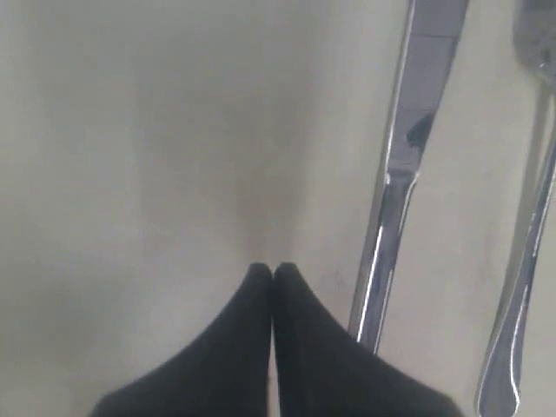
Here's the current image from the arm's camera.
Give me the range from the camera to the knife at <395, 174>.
139mm, roughly.
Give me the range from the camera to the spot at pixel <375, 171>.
137mm, roughly.
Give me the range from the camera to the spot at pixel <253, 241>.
137mm, roughly.
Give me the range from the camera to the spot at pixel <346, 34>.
122mm, roughly.
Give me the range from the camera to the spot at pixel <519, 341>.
172mm, roughly.
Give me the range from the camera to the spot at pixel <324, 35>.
121mm, roughly.
